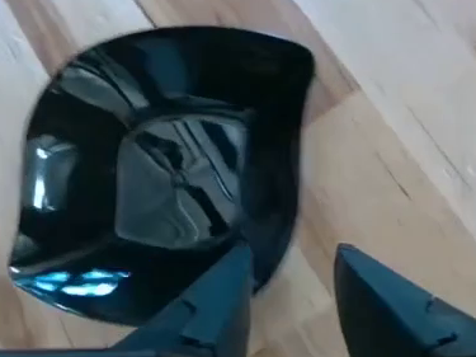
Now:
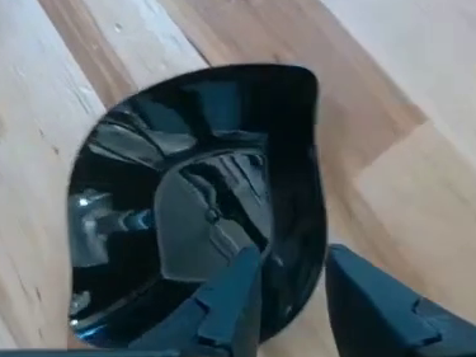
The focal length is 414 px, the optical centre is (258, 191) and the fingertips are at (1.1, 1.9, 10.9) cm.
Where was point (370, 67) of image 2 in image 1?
[310, 35]
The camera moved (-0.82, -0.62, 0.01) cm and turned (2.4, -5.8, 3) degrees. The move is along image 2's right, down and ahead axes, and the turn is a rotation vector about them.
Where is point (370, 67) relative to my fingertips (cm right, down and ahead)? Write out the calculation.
In image 1: (310, 35)
Lens distortion: small
Without the rotation = (310, 35) rotated by (-2.4, 5.8, -3) degrees = (344, 48)
Disparity in x = 344 - 370 = -26 px
Pixels from centre = 344 - 258 = 86 px
Depth = (focal length * move right - pixels from centre * move ahead) / disparity = (414 * (-0.82) - 86 * 0.01) / (-26) = (-339.48 - 0.86) / (-26) = -340.34 / (-26) = 13.1 cm
Right of the camera = (x - centre x) * depth / focal length = (370 - 258) * 13.1 / 414 = 3.5 cm
Down from the camera = (y - centre y) * depth / focal length = (67 - 191) * 13.1 / 414 = -3.9 cm
From the fingertips = (right, down, depth) - fingertips = (3.5, -3.9, 13.1) - (1.1, 1.9, 10.9) = (2.4, -5.8, 2.2) cm
Is that point where the fingertips would close? no
